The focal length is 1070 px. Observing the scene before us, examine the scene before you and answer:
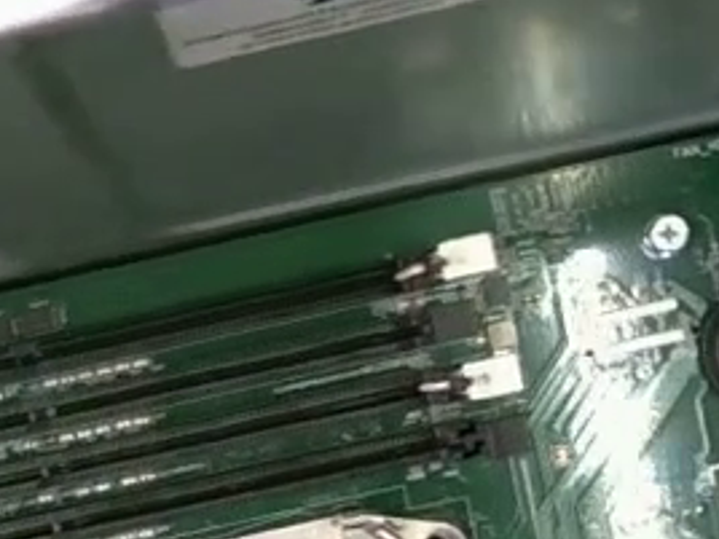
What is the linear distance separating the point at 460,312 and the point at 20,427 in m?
0.08

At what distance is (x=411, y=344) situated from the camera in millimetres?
192

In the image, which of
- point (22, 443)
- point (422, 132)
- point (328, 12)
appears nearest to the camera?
point (328, 12)

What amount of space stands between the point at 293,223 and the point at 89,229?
0.129 feet

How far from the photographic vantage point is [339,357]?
19.2cm

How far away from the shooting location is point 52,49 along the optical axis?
0.286 feet

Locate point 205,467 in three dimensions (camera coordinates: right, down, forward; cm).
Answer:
(-2.8, 3.6, 18.8)

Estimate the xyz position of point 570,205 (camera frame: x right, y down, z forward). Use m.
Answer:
(0.038, -0.011, 0.203)

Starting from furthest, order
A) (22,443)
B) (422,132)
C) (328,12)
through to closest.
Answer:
(22,443)
(422,132)
(328,12)

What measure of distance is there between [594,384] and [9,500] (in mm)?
109

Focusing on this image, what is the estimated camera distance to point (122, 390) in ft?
0.62

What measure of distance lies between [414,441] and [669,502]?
0.05 metres

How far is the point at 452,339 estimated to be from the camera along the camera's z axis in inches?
7.30

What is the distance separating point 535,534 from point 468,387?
3.4 cm

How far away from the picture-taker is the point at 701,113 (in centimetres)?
19.9

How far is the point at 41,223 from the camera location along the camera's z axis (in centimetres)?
15.7

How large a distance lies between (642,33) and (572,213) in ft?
0.25

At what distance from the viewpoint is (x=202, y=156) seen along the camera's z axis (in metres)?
0.14

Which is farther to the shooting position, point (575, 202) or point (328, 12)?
point (575, 202)

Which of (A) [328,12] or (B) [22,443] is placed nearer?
(A) [328,12]

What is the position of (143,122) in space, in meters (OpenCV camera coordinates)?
(-0.023, -0.016, 0.116)

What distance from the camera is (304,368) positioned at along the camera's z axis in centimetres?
19.2
